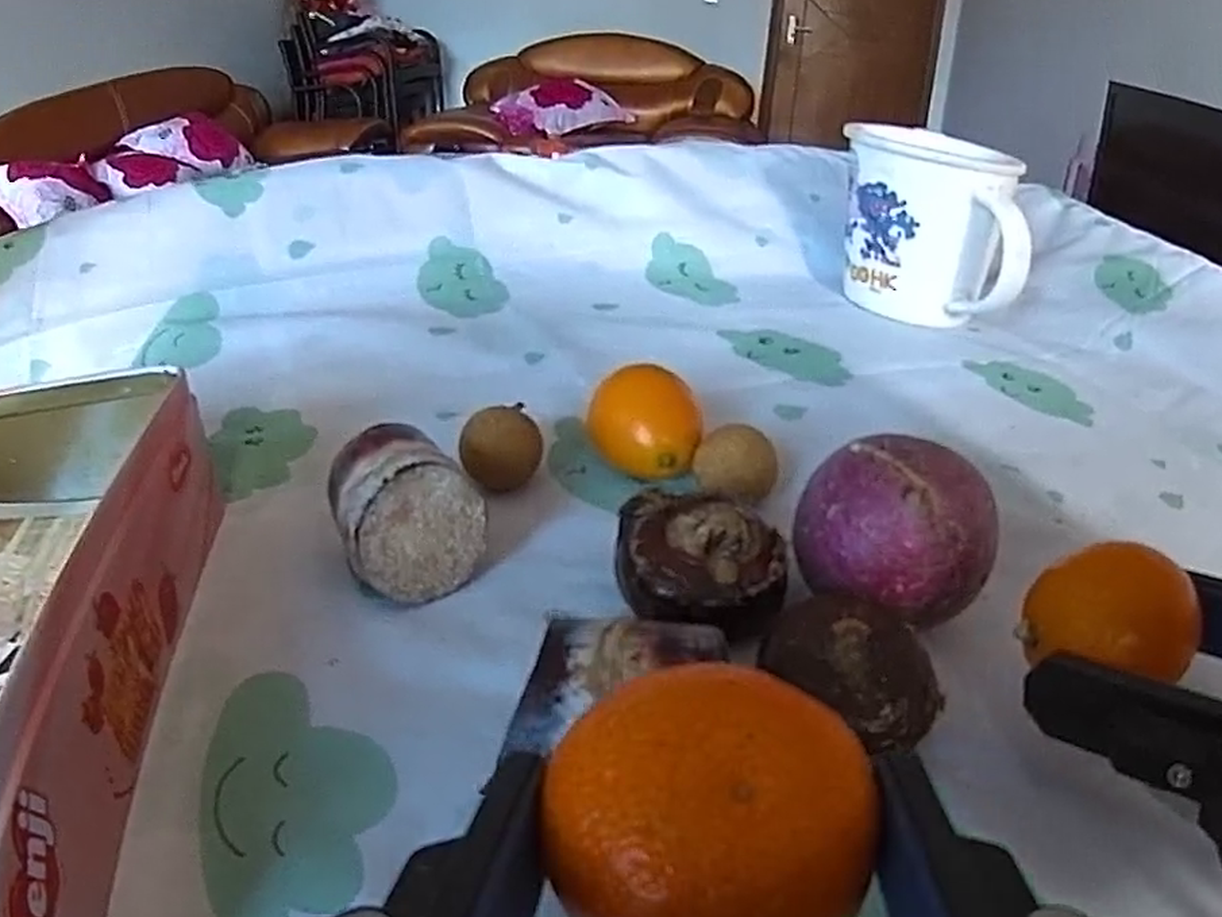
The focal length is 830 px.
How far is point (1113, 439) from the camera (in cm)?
32.7
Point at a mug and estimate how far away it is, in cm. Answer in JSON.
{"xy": [932, 222], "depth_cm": 37.5}
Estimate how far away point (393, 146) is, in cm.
305.1
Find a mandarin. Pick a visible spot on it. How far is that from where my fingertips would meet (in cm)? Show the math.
Where the fingertips would meet: pixel (708, 778), depth: about 13.1 cm
Mandarin: pixel (706, 812), depth: about 9.6 cm
Forward = object depth - fingertip depth = 9.6 - 13.1 = -3.5 cm
Right of the fingertips: about 0.0 cm
Down from the fingertips: about -0.5 cm
Straight-line distance = sqrt(forward^2 + right^2 + down^2) = sqrt((-3.5)^2 + 0.0^2 + (-0.5)^2) = 3.5 cm
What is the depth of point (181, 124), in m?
2.178
